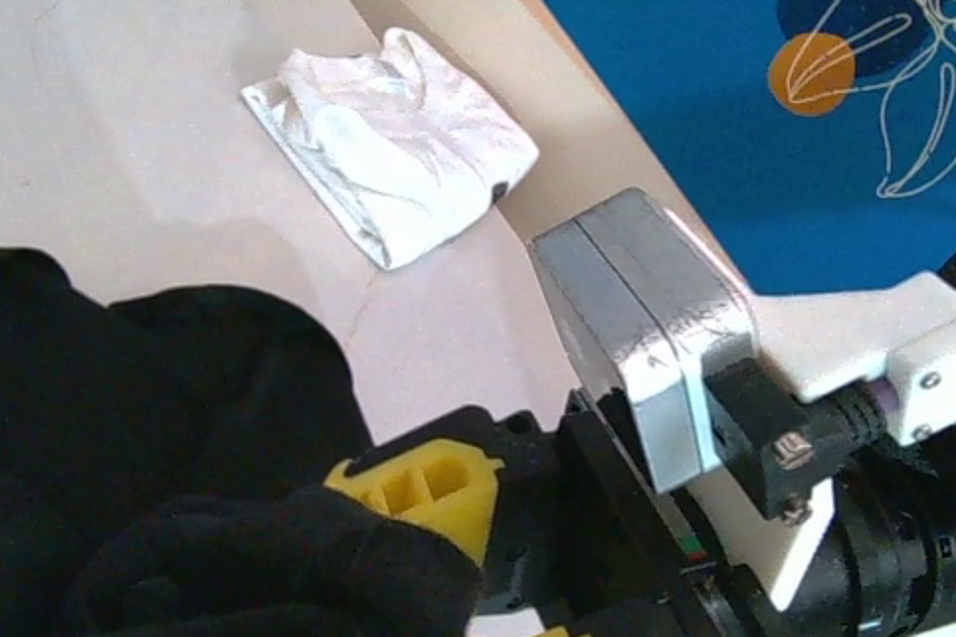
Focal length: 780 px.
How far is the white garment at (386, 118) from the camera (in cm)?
58.7
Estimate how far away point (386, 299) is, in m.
0.57
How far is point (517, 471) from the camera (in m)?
0.18
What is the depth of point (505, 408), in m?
0.60
